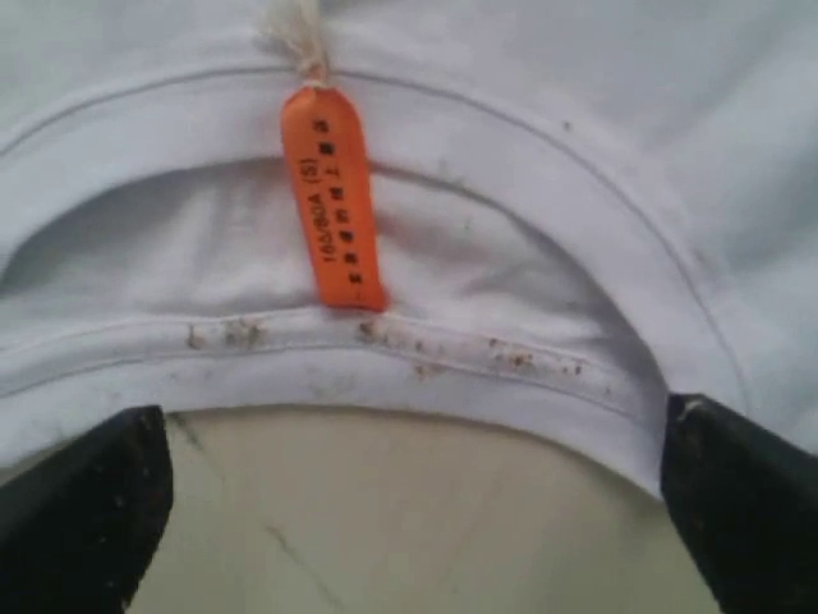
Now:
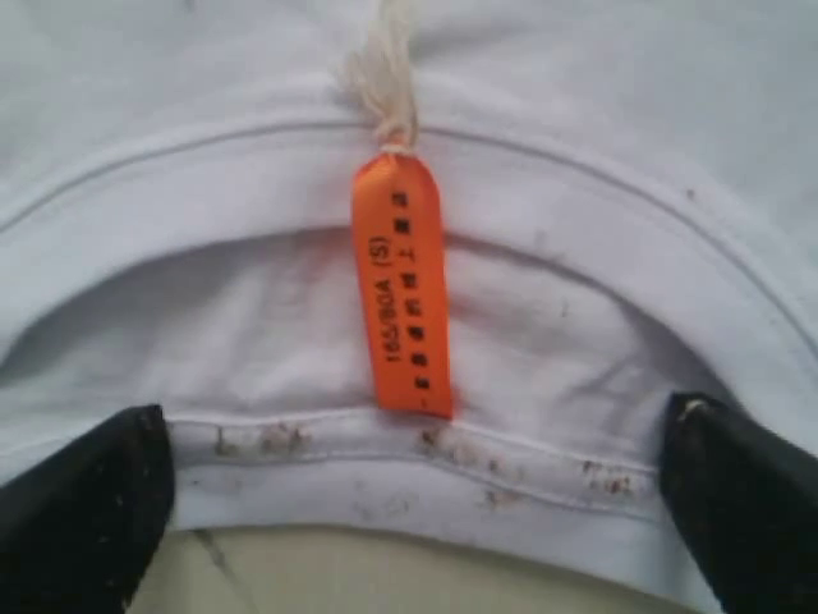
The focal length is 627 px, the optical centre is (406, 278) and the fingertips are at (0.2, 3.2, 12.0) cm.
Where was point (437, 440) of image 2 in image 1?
[373, 329]
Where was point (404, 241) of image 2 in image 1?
[329, 160]
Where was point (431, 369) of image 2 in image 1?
[361, 266]
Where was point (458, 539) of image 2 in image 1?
[396, 406]
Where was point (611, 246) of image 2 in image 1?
[503, 171]
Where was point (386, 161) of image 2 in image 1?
[307, 94]
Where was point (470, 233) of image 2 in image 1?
[388, 162]
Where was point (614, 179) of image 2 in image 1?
[501, 114]
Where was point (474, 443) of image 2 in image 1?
[403, 329]
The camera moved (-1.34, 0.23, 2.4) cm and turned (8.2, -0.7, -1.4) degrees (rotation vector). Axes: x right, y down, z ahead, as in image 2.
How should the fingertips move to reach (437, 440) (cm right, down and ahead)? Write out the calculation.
Match in image 1: (373, 329)
Lens distortion: small
With the camera's turn undone = (373, 329) rotated by (-8.2, 0.7, 1.4) degrees = (378, 420)
Parallax in x = 378 - 437 = -59 px
Pixels from centre = 378 - 406 = -28 px
Depth = (focal length * move right - pixels from centre * move ahead) / parallax = (627 * (-1.34) - (-28) * 2.4) / (-59) = (-840.18 - (-67.2)) / (-59) = -772.98 / (-59) = 13.1 cm
Right of the camera = (x - centre x) * depth / focal length = (437 - 406) * 13.1 / 627 = 0.6 cm
Down from the camera = (y - centre y) * depth / focal length = (440 - 278) * 13.1 / 627 = 3.4 cm
Offset = (right, down, depth) - fingertips = (0.6, 3.4, 13.1) - (0.2, 3.2, 12.0) = (0.4, 0.2, 1.1) cm
Is that point where the fingertips would close? maybe
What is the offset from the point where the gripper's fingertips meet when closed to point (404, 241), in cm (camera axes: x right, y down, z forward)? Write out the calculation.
Match in image 1: (329, 160)
Lens distortion: small
With the camera's turn undone = (329, 160) rotated by (-8.2, 0.7, 1.4) degrees = (340, 249)
Parallax in x = 340 - 404 = -64 px
Pixels from centre = 340 - 406 = -66 px
Depth = (focal length * move right - pixels from centre * move ahead) / parallax = (627 * (-1.34) - (-66) * 2.4) / (-64) = (-840.18 - (-158.4)) / (-64) = -681.78 / (-64) = 10.7 cm
Right of the camera = (x - centre x) * depth / focal length = (404 - 406) * 10.7 / 627 = 0.0 cm
Down from the camera = (y - centre y) * depth / focal length = (241 - 278) * 10.7 / 627 = -0.6 cm
Offset = (right, down, depth) - fingertips = (0.0, -0.6, 10.7) - (0.2, 3.2, 12.0) = (-0.2, -3.8, -1.3) cm
Is that point where the fingertips would close? no
